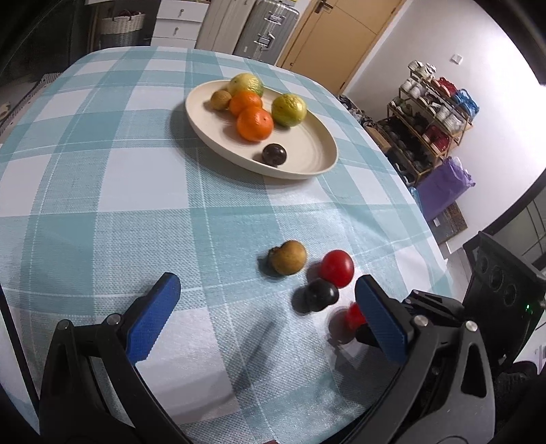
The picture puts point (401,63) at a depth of 146.2cm.
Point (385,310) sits 7.5cm from the camera.
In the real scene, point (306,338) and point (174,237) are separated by 12.3cm, point to point.
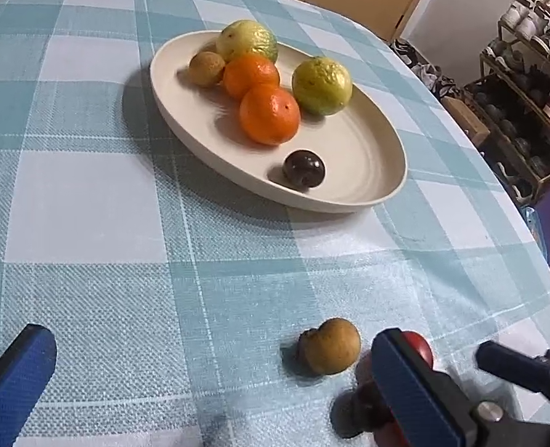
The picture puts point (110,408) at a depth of 12.3cm.
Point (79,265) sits 15.2cm from the camera.
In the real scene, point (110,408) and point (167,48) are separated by 23.6cm, point to point.
